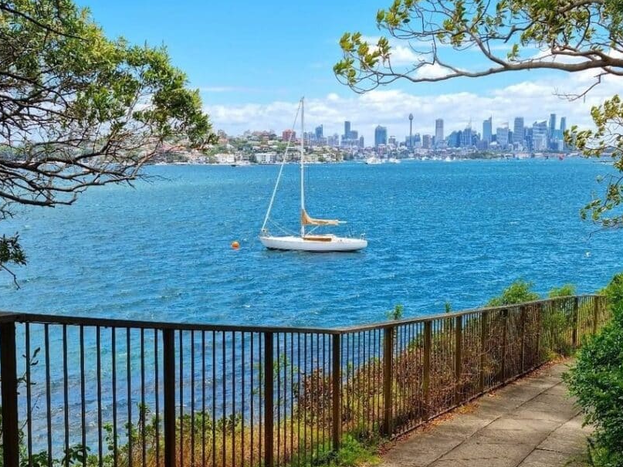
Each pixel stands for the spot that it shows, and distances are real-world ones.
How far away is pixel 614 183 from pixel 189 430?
27.8ft

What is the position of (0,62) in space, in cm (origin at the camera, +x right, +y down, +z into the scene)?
(-320, -176, 685)

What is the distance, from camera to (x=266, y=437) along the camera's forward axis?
4833mm

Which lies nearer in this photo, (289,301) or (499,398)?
(499,398)

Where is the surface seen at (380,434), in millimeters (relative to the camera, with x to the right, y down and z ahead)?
(654, 1918, 6229)

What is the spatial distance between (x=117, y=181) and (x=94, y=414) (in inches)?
276

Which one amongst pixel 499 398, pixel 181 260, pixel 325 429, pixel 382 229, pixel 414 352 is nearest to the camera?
pixel 325 429

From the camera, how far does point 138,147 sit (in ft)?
28.5

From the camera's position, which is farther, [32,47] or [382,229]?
[382,229]

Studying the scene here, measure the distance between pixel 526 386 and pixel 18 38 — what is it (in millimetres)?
7432

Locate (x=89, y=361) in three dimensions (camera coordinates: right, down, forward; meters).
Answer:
(-6.20, 3.58, 18.43)

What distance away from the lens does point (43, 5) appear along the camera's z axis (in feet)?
23.0

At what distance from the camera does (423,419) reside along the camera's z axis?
22.7 ft

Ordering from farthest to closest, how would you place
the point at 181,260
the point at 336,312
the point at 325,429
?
the point at 181,260
the point at 336,312
the point at 325,429

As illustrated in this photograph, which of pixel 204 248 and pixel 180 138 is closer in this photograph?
pixel 180 138

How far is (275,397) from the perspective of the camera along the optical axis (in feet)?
18.8

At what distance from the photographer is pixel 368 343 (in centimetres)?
622

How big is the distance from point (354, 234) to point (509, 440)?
191 feet

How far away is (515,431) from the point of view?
6575 millimetres

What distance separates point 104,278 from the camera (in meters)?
37.3

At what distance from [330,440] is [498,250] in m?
47.8

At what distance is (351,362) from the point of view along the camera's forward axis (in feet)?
20.1

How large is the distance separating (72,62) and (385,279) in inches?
1312
